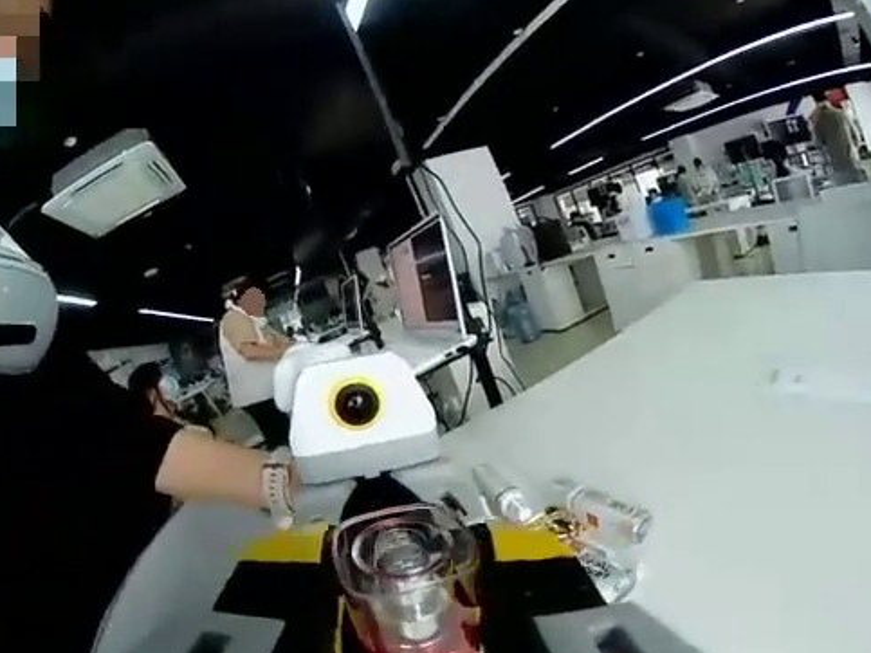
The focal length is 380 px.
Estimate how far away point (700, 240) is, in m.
2.172
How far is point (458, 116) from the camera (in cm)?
375.6
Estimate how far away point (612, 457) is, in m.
0.391
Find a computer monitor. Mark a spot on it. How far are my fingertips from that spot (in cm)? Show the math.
Where the fingertips would meet: pixel (443, 511), depth ≈ 12.8 cm
Computer monitor: pixel (421, 257), depth ≈ 77.5 cm
Ahead = object depth - fingertip depth = 77.5 - 12.8 = 64.7 cm
Right of the fingertips ≈ 0.9 cm
Down from the fingertips ≈ -26.2 cm
Straight-line distance = √(ahead² + right² + down²) = √(64.7² + 0.9² + (-26.2)²) = 69.8 cm
